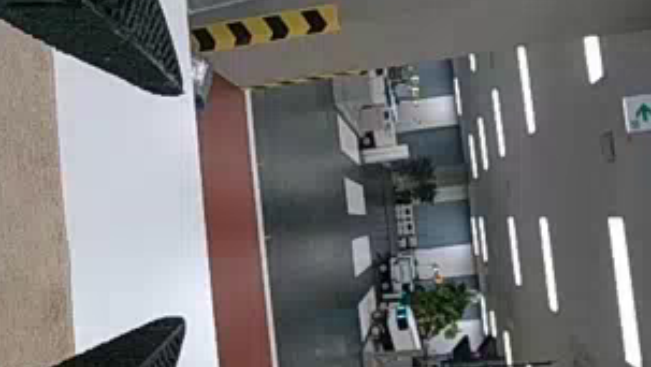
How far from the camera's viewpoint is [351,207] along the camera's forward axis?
23.610 feet

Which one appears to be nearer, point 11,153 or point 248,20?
point 11,153

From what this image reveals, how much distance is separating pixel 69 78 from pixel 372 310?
7.84m

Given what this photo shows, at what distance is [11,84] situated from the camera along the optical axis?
38.9cm

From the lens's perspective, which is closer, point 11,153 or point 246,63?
point 11,153

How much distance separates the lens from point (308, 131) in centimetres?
519.0

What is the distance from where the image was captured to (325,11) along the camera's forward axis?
226.3 centimetres

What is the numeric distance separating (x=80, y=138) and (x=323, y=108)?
5775 mm

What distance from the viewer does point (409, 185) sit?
474.98 inches

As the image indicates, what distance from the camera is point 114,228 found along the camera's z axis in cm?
47.8

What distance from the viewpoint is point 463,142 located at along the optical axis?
11715 millimetres

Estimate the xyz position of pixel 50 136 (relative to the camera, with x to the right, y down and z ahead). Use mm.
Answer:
(-232, -40, 417)

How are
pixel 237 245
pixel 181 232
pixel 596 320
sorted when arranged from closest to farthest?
pixel 181 232 < pixel 237 245 < pixel 596 320

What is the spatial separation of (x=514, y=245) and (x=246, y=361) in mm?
6404

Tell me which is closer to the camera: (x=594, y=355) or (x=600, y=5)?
(x=600, y=5)

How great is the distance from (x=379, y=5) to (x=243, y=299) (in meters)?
1.94

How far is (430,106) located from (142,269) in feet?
39.48

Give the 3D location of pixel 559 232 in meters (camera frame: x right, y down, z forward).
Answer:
(2.833, 0.596, 5.386)

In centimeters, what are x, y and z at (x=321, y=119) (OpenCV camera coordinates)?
(-4.1, -80.8, 596.2)

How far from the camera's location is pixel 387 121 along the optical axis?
9373 mm

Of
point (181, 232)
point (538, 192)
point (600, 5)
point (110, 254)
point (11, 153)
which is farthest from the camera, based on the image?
point (538, 192)

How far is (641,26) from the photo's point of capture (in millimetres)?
2560

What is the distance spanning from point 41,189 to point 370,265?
26.199 ft
